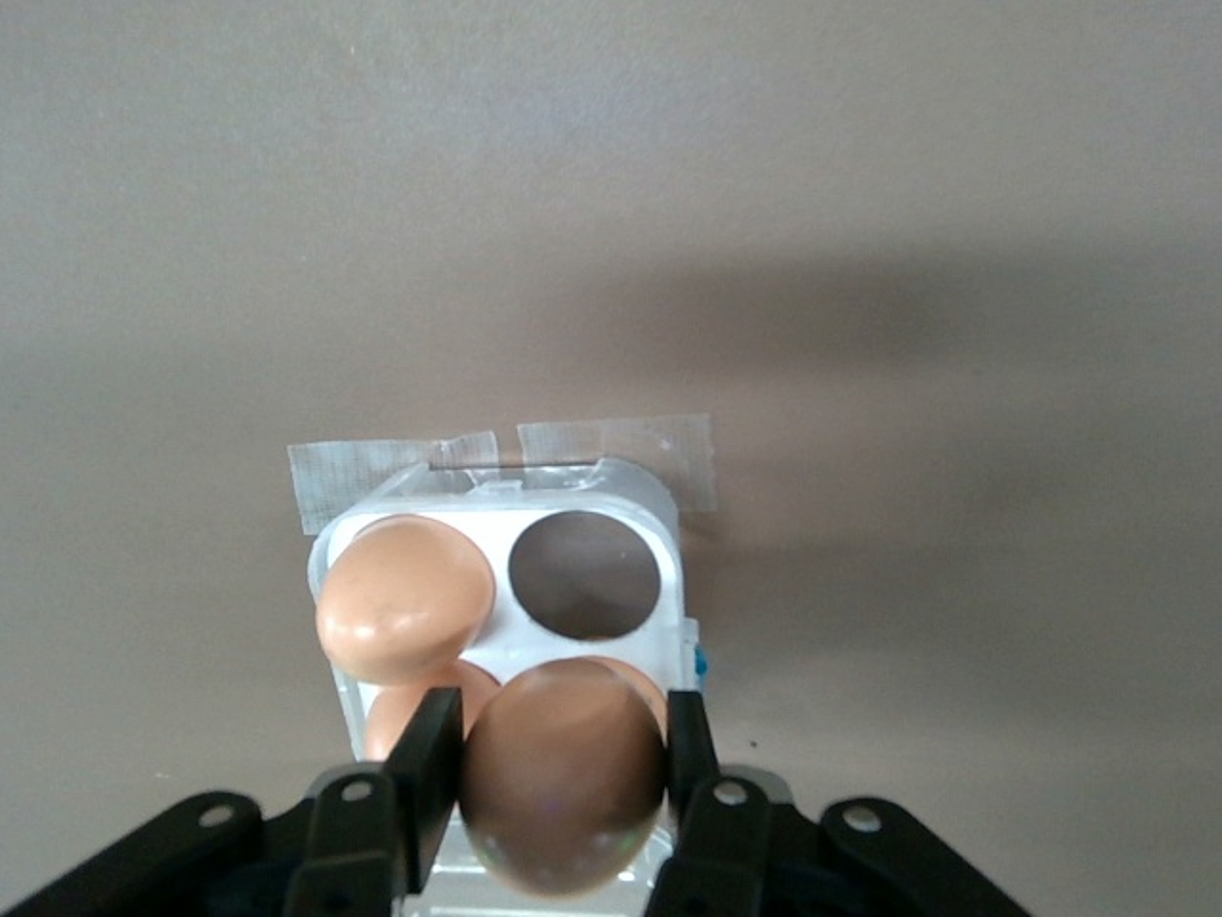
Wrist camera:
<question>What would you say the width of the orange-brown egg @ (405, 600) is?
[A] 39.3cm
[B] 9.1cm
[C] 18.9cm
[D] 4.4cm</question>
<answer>D</answer>
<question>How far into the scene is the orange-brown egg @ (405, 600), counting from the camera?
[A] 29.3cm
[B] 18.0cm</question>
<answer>B</answer>
